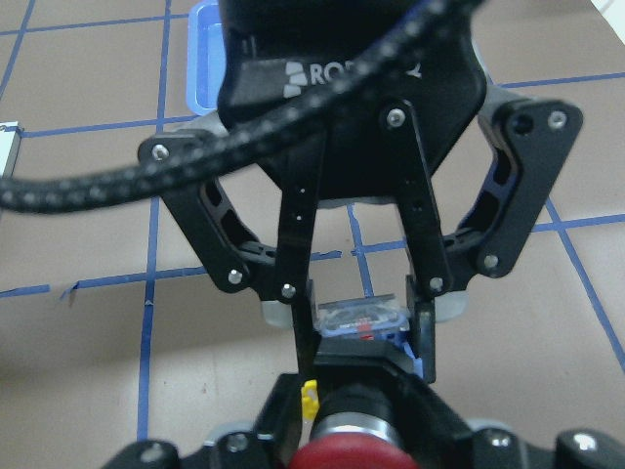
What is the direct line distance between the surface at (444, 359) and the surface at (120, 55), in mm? About 644 millimetres.
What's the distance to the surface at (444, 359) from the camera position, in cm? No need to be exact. It's roughly 45 centimetres from the lens.
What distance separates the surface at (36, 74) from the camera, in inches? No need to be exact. Somewhere near 27 inches.
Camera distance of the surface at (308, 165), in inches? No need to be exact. Close to 5 inches.
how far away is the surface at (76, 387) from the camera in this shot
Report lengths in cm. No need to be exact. Maybe 44 centimetres.
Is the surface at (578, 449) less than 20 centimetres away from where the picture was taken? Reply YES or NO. YES
